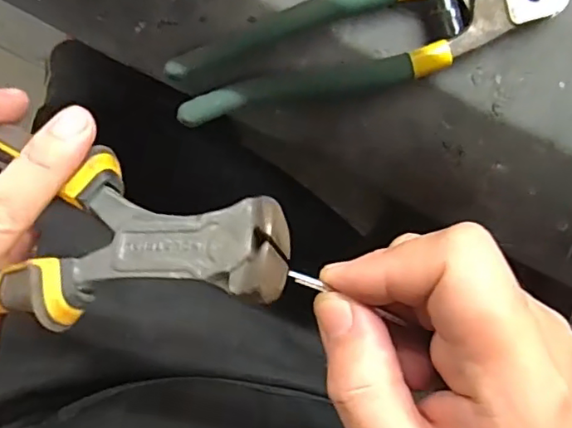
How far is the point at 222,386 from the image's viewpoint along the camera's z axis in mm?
356

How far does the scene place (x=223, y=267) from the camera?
21.2 centimetres

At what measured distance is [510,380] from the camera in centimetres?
15.3

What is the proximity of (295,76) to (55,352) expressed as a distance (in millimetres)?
245

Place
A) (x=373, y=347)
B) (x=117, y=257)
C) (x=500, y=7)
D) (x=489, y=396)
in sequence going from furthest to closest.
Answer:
(x=500, y=7), (x=117, y=257), (x=373, y=347), (x=489, y=396)

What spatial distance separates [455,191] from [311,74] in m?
0.092

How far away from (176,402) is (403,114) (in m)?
0.218

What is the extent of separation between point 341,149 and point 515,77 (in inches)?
3.79

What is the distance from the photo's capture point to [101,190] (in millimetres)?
236

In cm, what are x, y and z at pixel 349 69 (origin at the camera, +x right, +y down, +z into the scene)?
(3.1, -7.0, 27.2)

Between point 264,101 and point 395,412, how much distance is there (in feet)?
0.529

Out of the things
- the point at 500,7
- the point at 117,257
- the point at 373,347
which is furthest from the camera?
the point at 500,7

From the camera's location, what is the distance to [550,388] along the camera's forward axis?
0.155m

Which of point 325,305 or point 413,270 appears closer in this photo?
point 413,270

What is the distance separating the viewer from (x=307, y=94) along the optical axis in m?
0.275

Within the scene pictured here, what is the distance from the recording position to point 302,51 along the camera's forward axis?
276mm

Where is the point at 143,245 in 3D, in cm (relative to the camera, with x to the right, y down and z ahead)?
(-5.5, 1.2, 22.4)

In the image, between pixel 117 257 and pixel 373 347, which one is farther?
pixel 117 257

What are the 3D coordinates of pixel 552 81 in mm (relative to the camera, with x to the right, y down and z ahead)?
(136, -68, 281)

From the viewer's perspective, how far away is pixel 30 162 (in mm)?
221

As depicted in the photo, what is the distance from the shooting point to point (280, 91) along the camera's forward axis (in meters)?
0.274

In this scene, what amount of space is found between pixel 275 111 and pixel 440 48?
0.084 metres

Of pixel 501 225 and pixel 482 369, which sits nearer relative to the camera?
pixel 482 369
